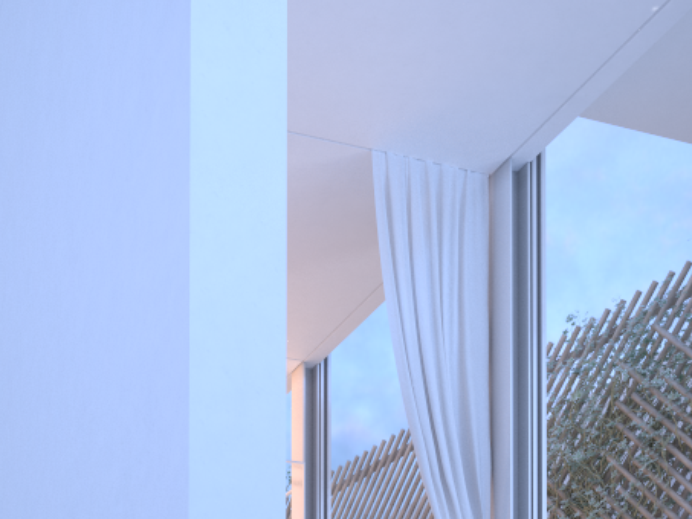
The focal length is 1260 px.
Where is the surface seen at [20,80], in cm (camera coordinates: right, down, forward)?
(-98, -51, 436)

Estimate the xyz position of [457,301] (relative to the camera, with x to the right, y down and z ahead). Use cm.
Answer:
(43, 15, 538)

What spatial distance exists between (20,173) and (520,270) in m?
2.06

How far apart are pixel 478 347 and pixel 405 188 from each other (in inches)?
25.3

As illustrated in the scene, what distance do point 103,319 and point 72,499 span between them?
0.43 meters

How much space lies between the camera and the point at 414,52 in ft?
16.4

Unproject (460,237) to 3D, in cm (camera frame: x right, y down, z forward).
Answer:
(43, -7, 549)

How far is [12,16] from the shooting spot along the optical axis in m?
4.60

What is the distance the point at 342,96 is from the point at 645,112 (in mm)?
1298

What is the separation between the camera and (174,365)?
2520 millimetres

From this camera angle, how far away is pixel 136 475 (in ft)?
8.71

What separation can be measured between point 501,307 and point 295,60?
3.81 ft

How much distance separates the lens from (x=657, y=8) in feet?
16.0

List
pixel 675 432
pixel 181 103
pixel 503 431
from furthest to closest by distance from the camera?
1. pixel 675 432
2. pixel 503 431
3. pixel 181 103

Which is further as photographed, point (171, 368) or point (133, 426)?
point (133, 426)

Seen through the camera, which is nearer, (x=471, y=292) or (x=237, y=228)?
(x=237, y=228)

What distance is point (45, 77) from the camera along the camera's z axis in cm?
400

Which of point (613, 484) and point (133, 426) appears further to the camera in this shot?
point (613, 484)

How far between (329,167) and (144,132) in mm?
2609

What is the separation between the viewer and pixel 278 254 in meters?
2.62

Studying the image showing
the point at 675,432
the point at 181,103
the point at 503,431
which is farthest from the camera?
the point at 675,432

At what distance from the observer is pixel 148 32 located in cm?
300

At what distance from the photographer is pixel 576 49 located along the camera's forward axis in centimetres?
503
